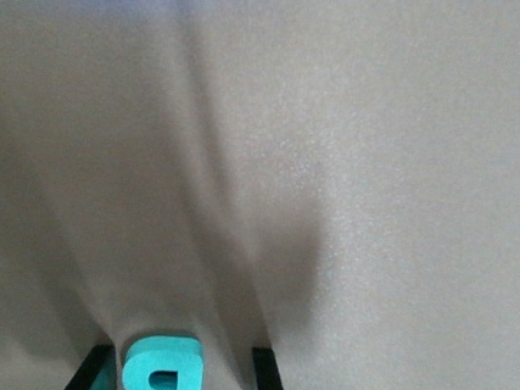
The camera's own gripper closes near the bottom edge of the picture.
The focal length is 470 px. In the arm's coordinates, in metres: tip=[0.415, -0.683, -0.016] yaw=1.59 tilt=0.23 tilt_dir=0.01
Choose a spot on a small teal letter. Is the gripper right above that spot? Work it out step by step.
Small teal letter: at (163, 365)
Spot straight below the gripper: (182, 387)
Gap right in the picture ≈ -0.004 m
Gap up in the picture ≈ 0.021 m
Picture right, in the arm's axes = (cos(yaw), sin(yaw)) = (cos(1.59), sin(1.59)) = (-0.019, 1.000)
Picture up, in the arm's axes = (-sin(yaw), cos(yaw)) = (-1.000, -0.019)
Move = gap right · picture right + gap up · picture up = -0.004 · (-0.019, 1.000) + 0.021 · (-1.000, -0.019) = (-0.021, -0.004) m
Target = tip + move = (0.415, -0.683) + (-0.021, -0.004) = (0.394, -0.687) m
Distance to move = √((-0.021)² + (-0.004)²) = 0.021 m
Lined up (within 0.02 m)? 0.021 ≥ 0.02, so no
